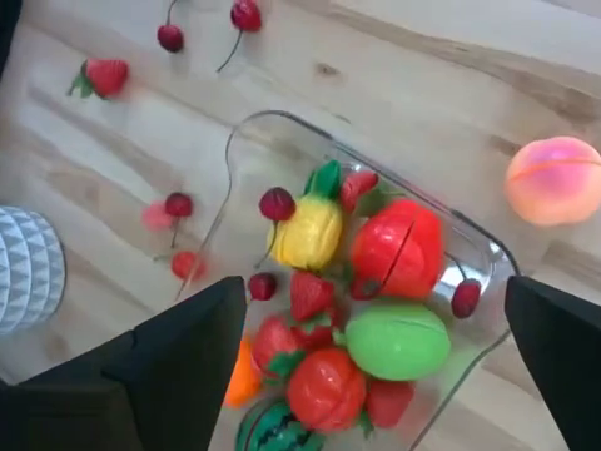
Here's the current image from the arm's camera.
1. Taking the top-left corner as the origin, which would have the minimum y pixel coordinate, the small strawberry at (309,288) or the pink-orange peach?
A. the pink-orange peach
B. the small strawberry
A
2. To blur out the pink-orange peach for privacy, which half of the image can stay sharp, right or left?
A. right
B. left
B
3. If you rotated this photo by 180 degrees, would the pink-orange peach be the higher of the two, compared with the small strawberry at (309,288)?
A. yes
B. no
B
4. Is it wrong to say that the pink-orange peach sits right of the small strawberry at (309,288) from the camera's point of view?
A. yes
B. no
B
